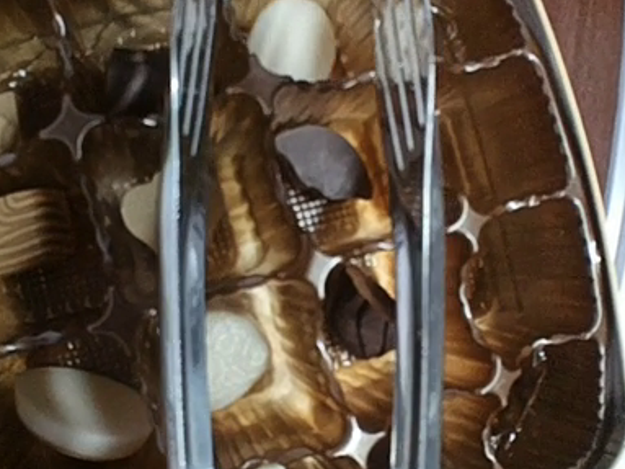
Q: Say whether the spot at pixel (35, 265) is located less than 200 mm from the camera that shot this. (yes/no)
A: Yes.
Q: I'd like the distance from the camera to the spot at pixel (558, 26). Reply in plain English.
A: Its depth is about 220 mm.
Q: Can you tell how far the spot at pixel (459, 213) is from the camera? Reply in plain English.
A: It's 134 mm away.
Q: From the camera's point of view, how much farther is the spot at pixel (583, 115) than the spot at pixel (250, 317)? Reply in plain English.
A: 73 mm, approximately.
Q: How far does the camera sit from the spot at pixel (33, 247)? Reply in plain English.
A: That's 125 mm.
Q: In three-dimensional space, how far apart are the spot at pixel (459, 213) and the spot at pixel (33, 247)? Reply in plain English.
A: Around 107 mm.
Q: Estimate the camera's range to the spot at pixel (224, 419). Reply in plain English.
A: Around 141 mm.
